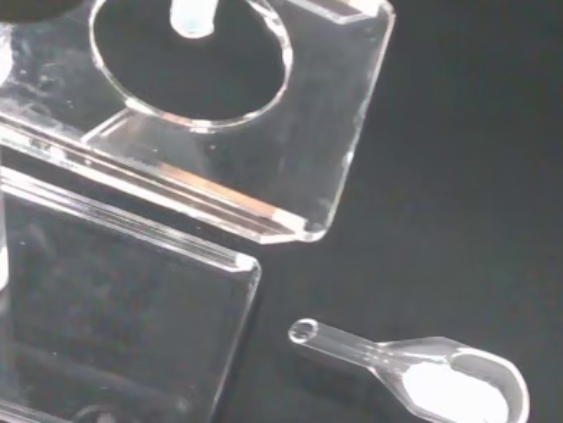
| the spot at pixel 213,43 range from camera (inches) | 8 |
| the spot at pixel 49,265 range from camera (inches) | 14 |
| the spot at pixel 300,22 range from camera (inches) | 8 |
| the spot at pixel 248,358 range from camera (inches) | 14 |
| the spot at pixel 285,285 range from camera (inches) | 15 |
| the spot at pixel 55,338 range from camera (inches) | 14 |
